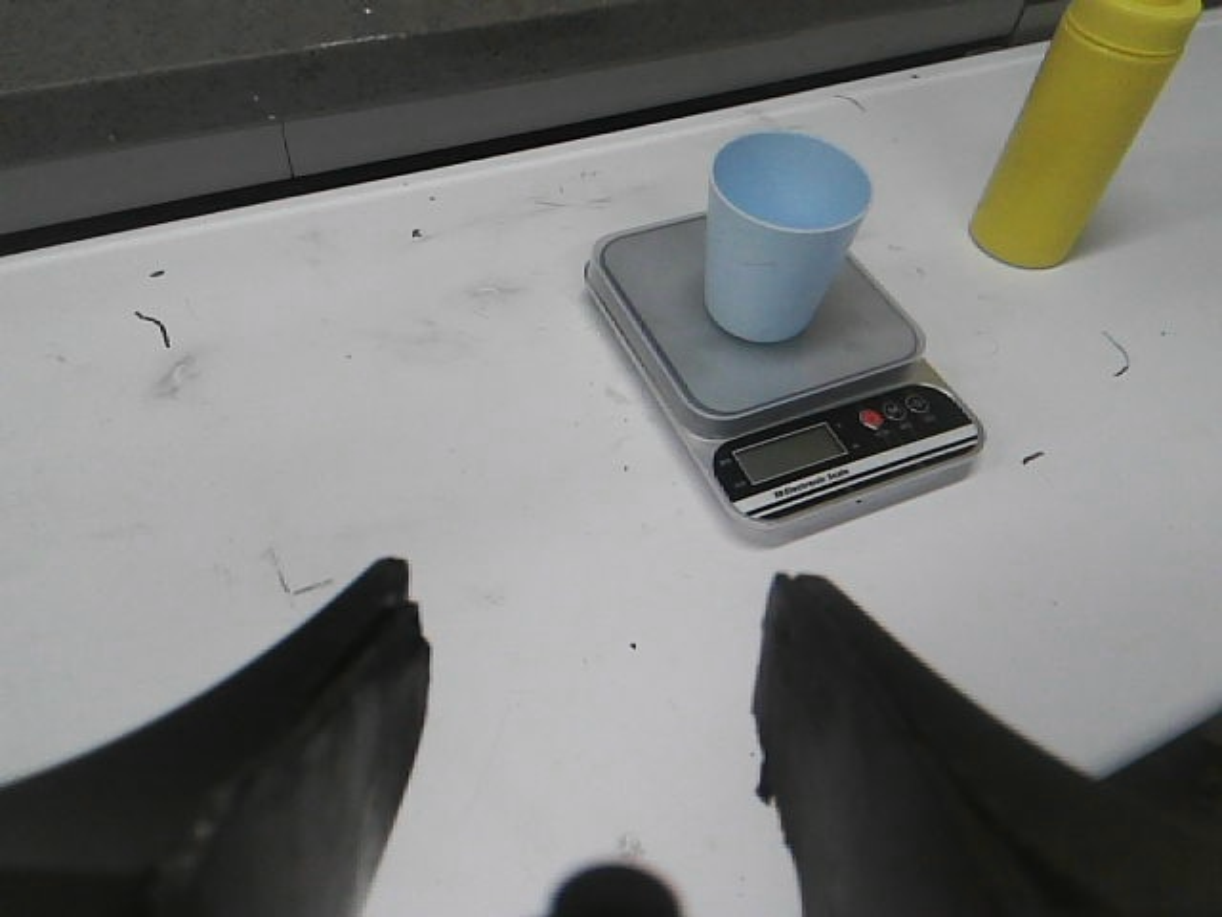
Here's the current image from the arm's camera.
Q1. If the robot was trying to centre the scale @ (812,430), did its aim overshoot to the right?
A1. No

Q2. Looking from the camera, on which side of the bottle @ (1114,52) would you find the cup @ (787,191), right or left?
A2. Left

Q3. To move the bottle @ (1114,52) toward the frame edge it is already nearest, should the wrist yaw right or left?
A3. Left

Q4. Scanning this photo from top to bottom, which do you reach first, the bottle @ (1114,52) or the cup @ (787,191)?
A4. The bottle

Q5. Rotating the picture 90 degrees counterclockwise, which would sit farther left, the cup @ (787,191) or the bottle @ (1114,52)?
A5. The bottle

